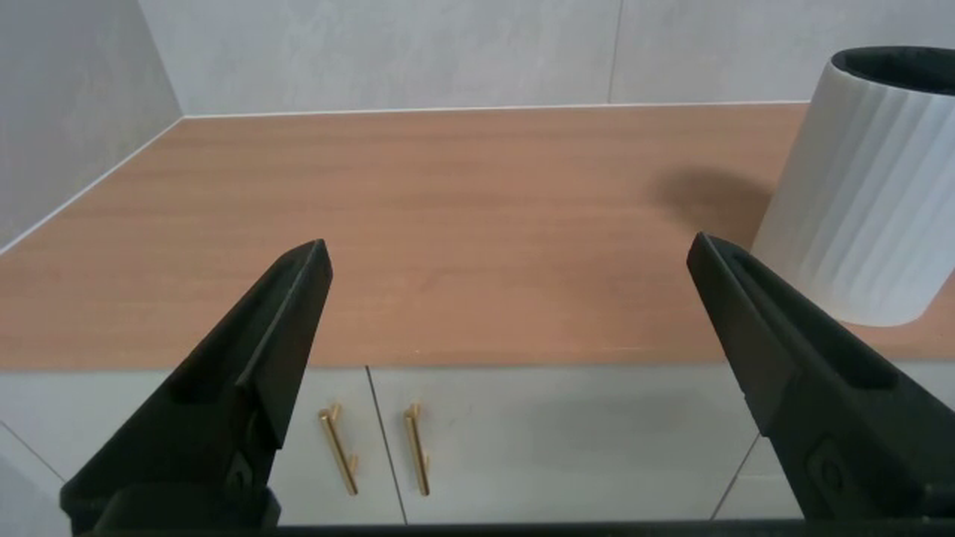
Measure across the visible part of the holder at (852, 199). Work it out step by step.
Actual span: about 23.5 cm
Edge pixels: (852, 49), (852, 322)
Span in the image = 322 - 49 = 273 px
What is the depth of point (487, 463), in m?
0.564
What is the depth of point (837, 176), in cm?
38.8
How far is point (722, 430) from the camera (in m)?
0.515
